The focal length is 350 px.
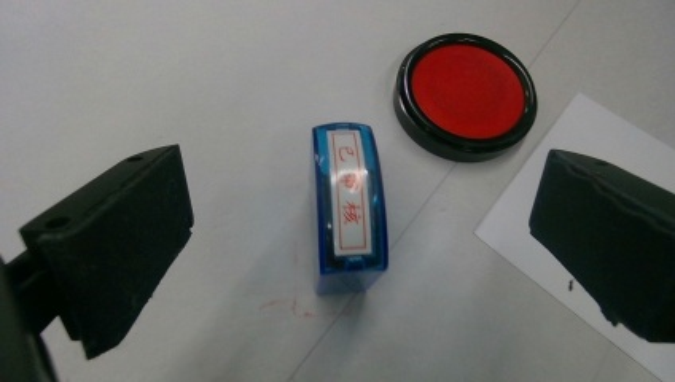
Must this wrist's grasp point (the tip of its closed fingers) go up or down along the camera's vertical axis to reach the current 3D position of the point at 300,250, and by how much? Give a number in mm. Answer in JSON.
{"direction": "down", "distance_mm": 30}

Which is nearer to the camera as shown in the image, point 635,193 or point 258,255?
point 635,193

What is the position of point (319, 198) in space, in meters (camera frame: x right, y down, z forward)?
(-0.005, 0.002, 0.100)

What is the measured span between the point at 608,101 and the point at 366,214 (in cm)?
17.0

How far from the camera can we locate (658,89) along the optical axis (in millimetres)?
186

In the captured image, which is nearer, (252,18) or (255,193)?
(255,193)

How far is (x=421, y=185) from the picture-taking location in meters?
0.16

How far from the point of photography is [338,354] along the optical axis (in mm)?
133

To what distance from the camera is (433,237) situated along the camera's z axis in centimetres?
15.2

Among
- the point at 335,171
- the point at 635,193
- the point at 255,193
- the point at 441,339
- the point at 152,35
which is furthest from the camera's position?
the point at 152,35

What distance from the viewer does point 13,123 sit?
0.17m

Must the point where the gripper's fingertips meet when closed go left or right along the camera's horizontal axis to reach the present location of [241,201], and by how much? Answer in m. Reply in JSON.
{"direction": "left", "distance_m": 0.048}

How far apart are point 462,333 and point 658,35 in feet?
0.69

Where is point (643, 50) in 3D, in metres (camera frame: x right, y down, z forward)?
(0.175, -0.081, 0.196)

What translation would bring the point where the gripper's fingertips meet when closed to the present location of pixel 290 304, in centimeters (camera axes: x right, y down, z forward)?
(-2.4, 5.1, 3.2)

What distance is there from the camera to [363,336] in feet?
0.45

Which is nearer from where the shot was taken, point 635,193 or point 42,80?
point 635,193

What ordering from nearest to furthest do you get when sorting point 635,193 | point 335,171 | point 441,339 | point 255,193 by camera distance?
point 635,193
point 335,171
point 441,339
point 255,193

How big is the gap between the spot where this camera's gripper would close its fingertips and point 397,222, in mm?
54

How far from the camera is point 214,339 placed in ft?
0.44

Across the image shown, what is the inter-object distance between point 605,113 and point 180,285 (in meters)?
0.22

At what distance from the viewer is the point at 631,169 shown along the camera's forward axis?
0.17m

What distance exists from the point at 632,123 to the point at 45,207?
0.29 metres

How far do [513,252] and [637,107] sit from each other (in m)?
0.11

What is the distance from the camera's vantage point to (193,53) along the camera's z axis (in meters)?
0.18

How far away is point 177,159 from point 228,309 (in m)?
0.08

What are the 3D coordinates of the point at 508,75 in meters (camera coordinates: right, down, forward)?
(0.085, -0.057, 0.170)
